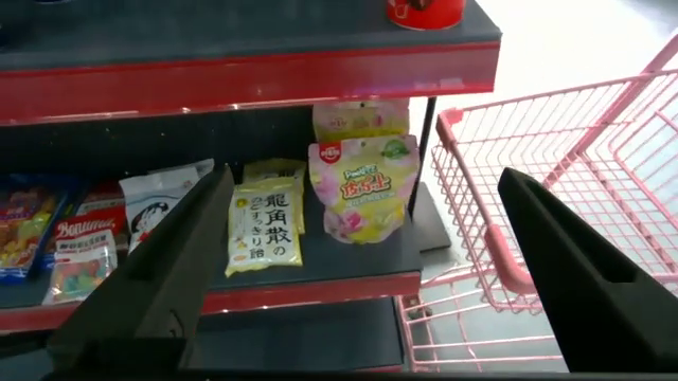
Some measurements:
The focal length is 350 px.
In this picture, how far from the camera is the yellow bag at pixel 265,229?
about 65.5 centimeters
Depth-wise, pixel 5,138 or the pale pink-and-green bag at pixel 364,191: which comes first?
the pale pink-and-green bag at pixel 364,191
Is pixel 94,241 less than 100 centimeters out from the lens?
yes
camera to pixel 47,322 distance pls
about 58.8 centimeters
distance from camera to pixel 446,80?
about 29.8 centimeters
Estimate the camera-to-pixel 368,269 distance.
about 64.6 centimeters
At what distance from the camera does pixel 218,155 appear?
about 76.4 centimeters
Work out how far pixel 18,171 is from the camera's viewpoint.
about 72.0 centimeters
